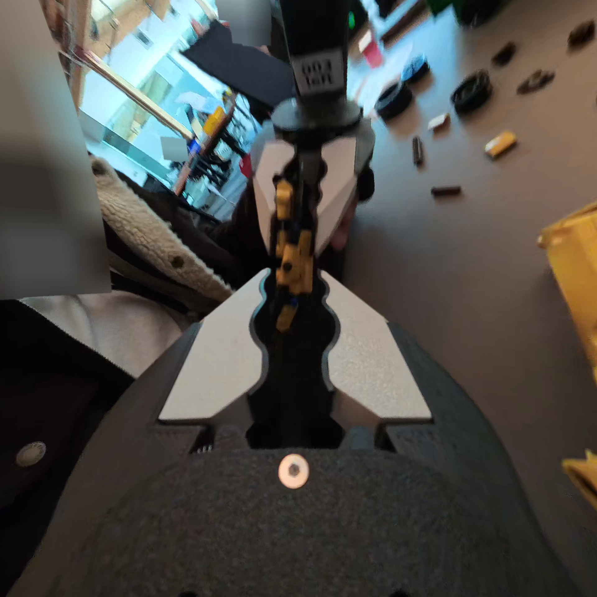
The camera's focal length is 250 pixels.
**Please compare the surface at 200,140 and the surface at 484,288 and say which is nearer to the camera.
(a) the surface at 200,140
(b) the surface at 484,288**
b

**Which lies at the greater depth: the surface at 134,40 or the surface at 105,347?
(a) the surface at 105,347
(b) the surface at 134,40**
b

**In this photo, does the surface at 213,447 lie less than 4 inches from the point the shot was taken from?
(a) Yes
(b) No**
a

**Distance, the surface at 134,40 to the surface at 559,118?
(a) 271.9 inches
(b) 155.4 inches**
a

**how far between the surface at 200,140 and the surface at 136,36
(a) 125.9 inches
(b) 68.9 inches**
a

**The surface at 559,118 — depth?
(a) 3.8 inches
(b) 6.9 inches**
b

